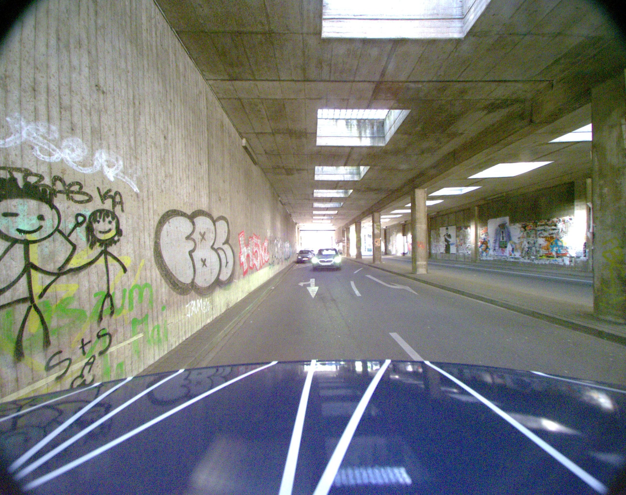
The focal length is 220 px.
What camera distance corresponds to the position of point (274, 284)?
10.1 m

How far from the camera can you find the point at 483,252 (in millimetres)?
17130

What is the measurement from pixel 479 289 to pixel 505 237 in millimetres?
11428

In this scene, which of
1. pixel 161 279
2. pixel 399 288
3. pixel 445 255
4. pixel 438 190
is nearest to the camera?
pixel 161 279

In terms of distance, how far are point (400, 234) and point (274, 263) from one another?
1036 inches

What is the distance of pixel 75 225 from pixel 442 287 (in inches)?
349

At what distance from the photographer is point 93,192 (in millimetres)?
2177

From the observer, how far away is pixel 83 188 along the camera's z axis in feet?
6.81

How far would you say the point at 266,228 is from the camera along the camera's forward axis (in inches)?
415

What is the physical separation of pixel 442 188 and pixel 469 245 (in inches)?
353

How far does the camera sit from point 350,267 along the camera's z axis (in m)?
16.7

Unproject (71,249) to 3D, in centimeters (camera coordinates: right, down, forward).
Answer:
(-216, 0, 196)

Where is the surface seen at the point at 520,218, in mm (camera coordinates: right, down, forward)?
(13204, -1978, 14046)

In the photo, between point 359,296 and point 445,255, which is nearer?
point 359,296

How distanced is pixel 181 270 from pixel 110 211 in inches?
57.1

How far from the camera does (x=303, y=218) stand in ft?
84.0

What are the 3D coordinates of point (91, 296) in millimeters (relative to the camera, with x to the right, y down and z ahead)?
(-2137, 445, 2109)

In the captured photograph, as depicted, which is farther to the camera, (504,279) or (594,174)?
(504,279)

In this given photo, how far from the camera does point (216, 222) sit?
5.00 m

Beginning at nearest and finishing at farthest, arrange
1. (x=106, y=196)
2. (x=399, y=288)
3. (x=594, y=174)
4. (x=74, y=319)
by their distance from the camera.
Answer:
(x=74, y=319) → (x=106, y=196) → (x=594, y=174) → (x=399, y=288)

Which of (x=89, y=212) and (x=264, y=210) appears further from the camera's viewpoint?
(x=264, y=210)

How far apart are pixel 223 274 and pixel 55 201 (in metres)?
3.46

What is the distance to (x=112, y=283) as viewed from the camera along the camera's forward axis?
234 cm
